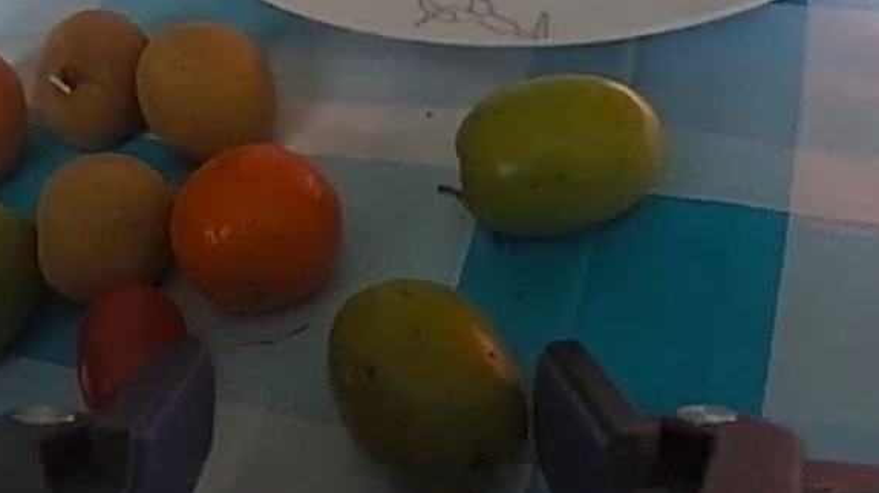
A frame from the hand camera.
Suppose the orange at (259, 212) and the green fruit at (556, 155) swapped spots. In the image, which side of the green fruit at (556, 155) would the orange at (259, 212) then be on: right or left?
Right
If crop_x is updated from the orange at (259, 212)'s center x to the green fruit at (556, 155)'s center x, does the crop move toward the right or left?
Right
